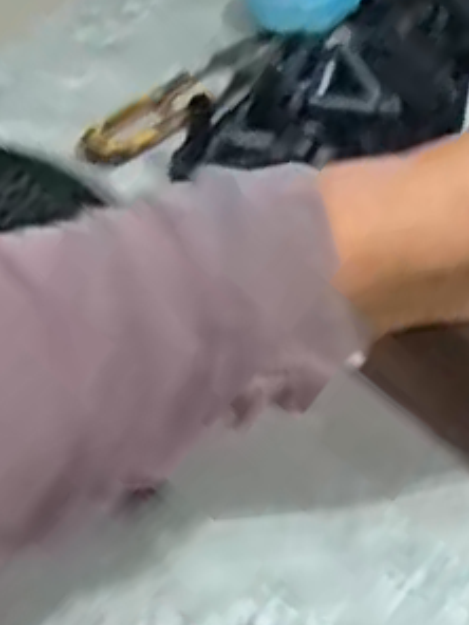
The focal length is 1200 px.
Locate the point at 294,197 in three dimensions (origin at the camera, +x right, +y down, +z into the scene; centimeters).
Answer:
(1.4, -2.7, 27.9)

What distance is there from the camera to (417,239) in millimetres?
284

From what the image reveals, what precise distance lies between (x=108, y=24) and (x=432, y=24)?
0.498 ft

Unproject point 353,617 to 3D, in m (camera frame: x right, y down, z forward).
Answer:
(0.037, 0.093, 0.370)

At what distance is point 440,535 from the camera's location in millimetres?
390

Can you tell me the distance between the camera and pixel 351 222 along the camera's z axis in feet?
0.926

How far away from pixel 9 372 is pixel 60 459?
0.024 metres

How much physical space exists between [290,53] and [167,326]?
294mm

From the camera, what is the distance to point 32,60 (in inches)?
21.33

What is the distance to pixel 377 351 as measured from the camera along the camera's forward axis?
16.76 inches

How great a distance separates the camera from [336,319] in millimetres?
287

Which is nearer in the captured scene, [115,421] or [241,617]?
[115,421]

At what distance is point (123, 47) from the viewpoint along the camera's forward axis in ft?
1.829

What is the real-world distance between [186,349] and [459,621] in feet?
0.512

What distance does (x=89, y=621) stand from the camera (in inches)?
14.53

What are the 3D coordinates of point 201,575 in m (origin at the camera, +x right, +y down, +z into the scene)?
(-0.010, 0.080, 0.378)

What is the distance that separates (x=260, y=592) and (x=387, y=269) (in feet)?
0.441

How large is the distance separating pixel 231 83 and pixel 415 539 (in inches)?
8.89

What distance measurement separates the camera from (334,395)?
0.418 m
